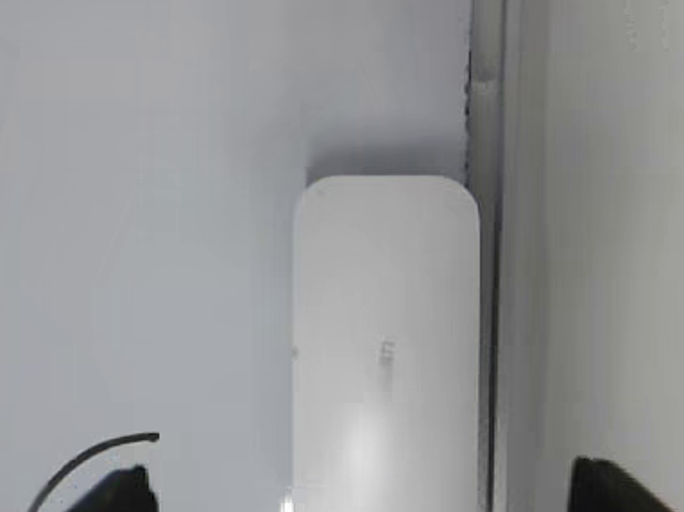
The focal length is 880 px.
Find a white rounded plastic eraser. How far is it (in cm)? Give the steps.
Pixel: (385, 256)
Edge pixels: (295, 369), (477, 371)
Apparent size = √((477 − 295)² + (371 − 369)²) = 182 px
True size ≈ 6.1 cm
Depth = focal length × true size / apparent size = 880 × 6.1 / 182 = 29.5 cm
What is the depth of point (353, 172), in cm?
30.8
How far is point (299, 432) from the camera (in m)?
0.295
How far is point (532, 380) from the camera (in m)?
0.320
